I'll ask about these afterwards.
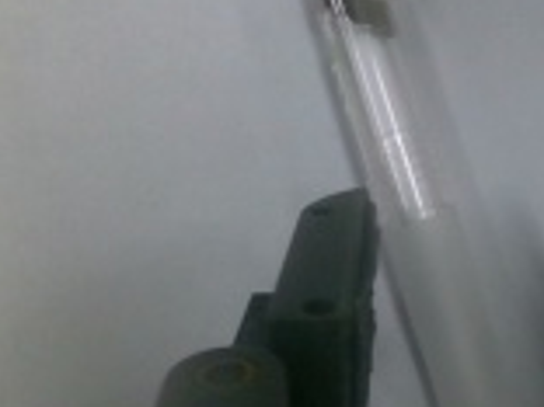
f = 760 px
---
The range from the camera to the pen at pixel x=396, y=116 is 12 cm.
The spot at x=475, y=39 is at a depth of 12 cm.
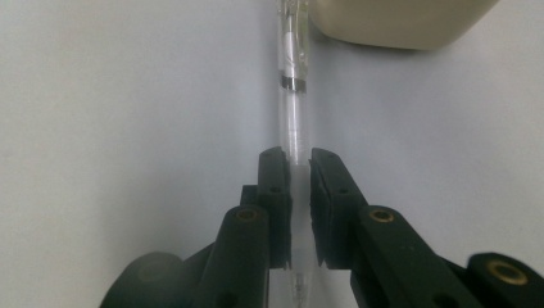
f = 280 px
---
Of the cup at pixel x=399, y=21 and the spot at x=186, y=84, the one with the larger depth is the spot at x=186, y=84.
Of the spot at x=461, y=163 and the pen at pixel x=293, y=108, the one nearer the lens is the pen at pixel x=293, y=108.
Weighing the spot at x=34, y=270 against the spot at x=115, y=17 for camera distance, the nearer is the spot at x=34, y=270.
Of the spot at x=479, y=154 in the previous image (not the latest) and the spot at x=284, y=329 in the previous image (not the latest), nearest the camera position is the spot at x=284, y=329 in the previous image (not the latest).
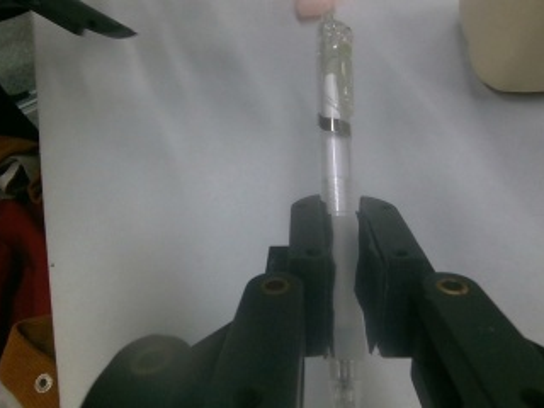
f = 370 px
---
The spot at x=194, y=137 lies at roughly 22 cm from the camera.
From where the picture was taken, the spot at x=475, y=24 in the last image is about 18 cm away.
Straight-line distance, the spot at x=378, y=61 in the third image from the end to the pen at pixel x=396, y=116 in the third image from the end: 1 cm.
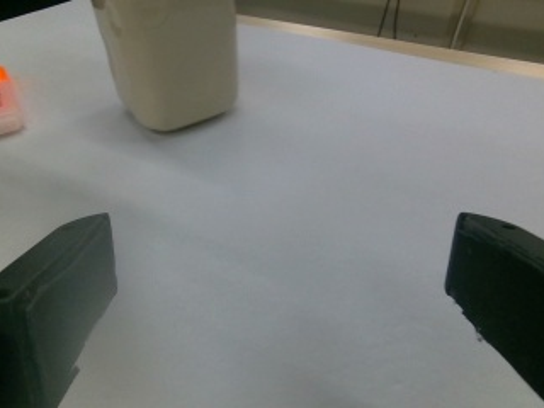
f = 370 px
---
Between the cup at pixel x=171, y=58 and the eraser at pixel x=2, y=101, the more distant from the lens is the eraser.
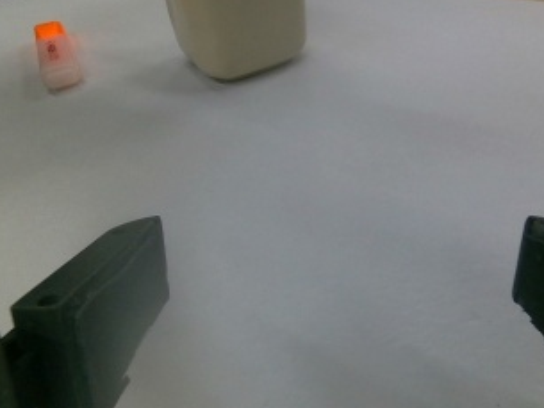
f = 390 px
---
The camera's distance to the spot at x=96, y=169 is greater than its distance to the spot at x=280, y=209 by 4 cm.
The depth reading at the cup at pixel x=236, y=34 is 24 cm.
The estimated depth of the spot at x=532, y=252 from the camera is 8 cm.
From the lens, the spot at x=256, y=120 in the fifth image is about 23 cm away.
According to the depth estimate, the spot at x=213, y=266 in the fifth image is 16 cm from the camera.
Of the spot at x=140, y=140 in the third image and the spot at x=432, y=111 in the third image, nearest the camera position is the spot at x=432, y=111 in the third image.
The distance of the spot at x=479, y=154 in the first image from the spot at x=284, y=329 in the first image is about 6 cm.
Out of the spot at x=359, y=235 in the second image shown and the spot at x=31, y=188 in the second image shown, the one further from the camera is the spot at x=31, y=188 in the second image shown.
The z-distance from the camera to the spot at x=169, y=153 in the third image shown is 22 cm.
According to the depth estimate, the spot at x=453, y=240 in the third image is 16 cm from the camera.
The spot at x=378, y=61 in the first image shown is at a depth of 13 cm.
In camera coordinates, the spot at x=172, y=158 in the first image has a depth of 13 cm.
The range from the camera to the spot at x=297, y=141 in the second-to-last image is 26 cm.
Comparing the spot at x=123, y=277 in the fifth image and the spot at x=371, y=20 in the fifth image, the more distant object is the spot at x=371, y=20 in the fifth image.
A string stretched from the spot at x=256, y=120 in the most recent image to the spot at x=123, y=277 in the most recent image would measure 17 cm.
